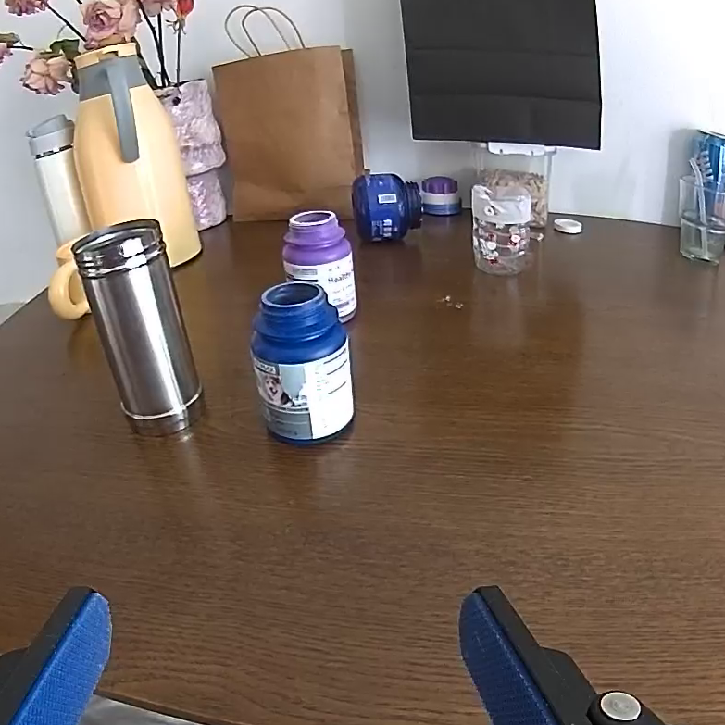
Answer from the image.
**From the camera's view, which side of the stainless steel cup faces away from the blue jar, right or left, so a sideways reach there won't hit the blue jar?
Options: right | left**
left

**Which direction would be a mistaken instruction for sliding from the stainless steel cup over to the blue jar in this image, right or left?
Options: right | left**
left

